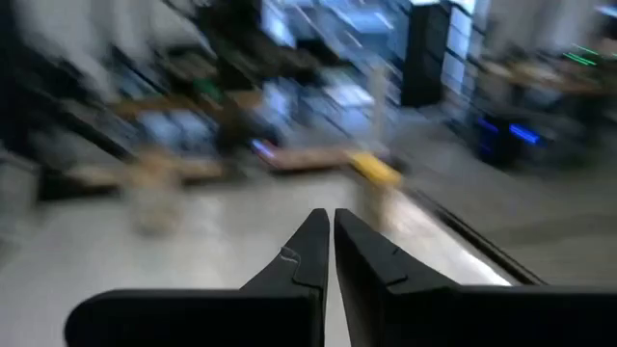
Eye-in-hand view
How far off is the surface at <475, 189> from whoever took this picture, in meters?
2.70 m
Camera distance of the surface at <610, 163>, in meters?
3.23 m
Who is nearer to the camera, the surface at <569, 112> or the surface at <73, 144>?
the surface at <73, 144>
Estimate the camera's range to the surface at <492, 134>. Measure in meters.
3.14 m
